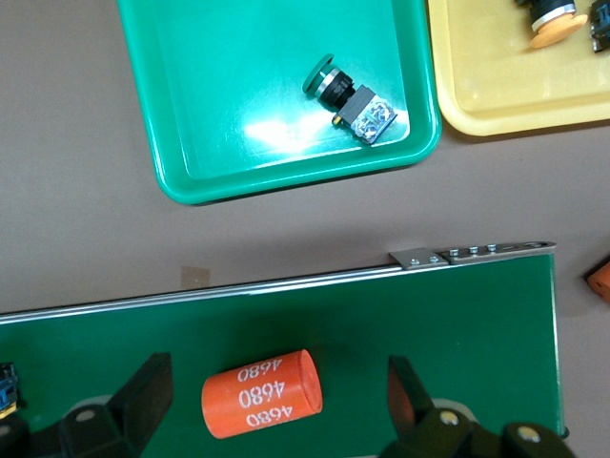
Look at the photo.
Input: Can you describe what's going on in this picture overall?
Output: A camera looks down on a long green surface with a metal edge, where an orange cylinder with white numbers lies between two dark gripper fingers. Above it are a green tray and part of a yellow tray, both on a greyish-brown surface and holding push-button parts. Other objects are partly cut off at the left and right edges.
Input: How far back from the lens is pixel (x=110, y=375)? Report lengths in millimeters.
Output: Around 304 mm.
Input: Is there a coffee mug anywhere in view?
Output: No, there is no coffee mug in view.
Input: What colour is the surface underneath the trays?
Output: The trays sit on a plain greyish-brown surface.
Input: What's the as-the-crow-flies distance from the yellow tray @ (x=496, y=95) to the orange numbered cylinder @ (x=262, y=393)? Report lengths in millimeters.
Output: Around 312 mm.
